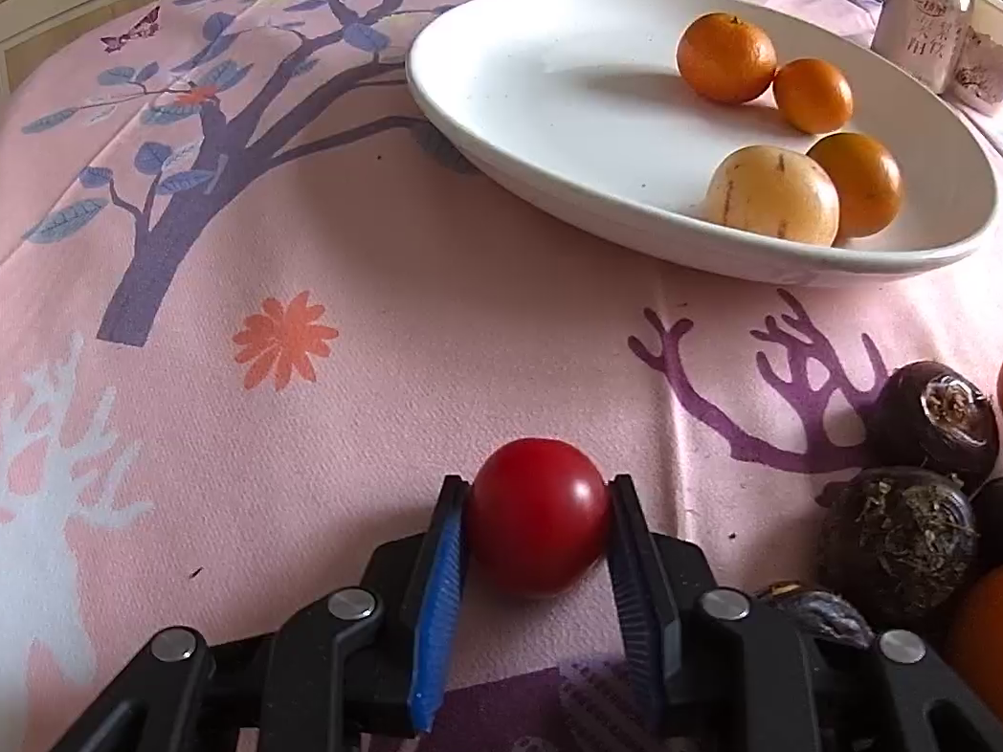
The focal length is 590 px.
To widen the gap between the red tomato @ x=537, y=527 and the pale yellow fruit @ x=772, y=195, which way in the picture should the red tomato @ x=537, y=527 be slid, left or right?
left

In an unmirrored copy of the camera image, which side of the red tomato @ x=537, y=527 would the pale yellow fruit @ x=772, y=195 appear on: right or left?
right

